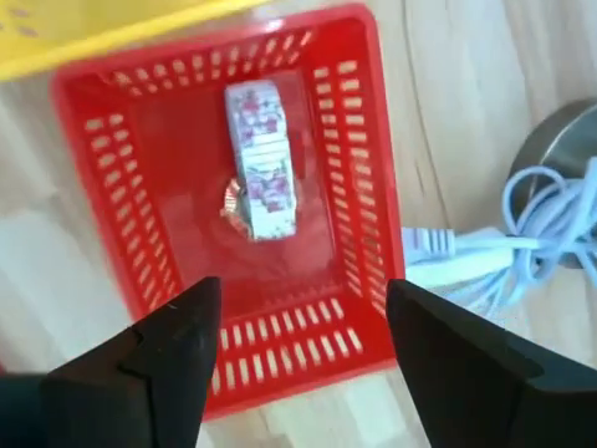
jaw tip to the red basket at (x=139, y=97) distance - 12.4 cm
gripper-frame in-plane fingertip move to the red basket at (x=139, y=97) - left 6.8 cm, up 4.6 cm
